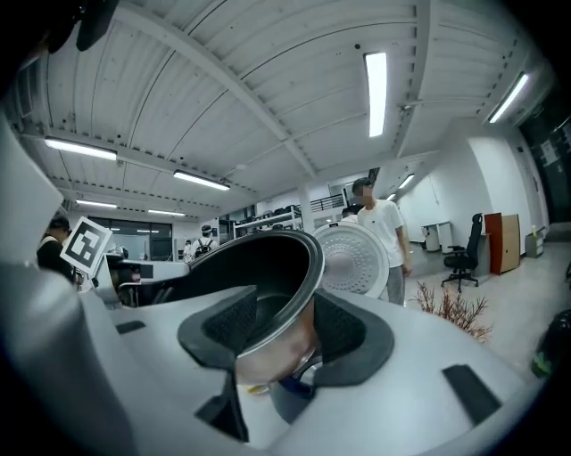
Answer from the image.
Along the viewing direction, how far away is the spot at [181, 201]? Give it in meters.
roughly 3.69 meters
How much distance lies between the spot at [365, 116] and the spot at [359, 149], point to point? Give it in meters.
roughly 0.94 meters
Measure how far the spot at [279, 158] and the spot at [190, 131] are from each other. Give it in meters.
roughly 1.68 meters
